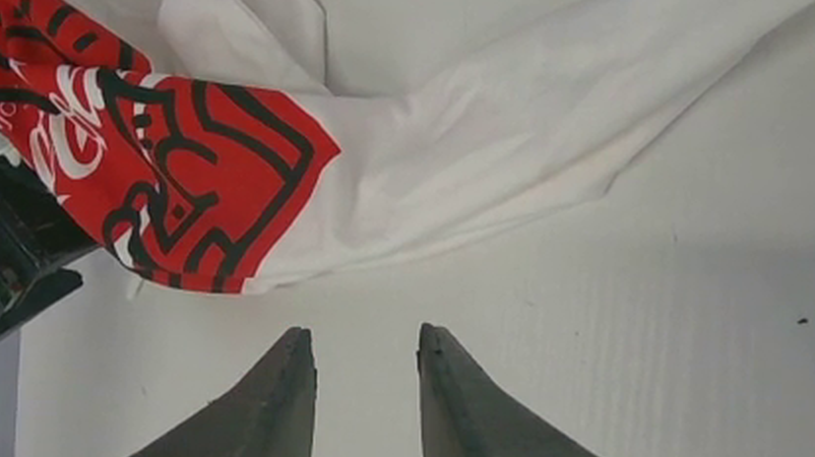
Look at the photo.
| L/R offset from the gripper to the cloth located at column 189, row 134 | left 8.6 cm |
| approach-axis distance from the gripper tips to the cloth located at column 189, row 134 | 19.3 cm |
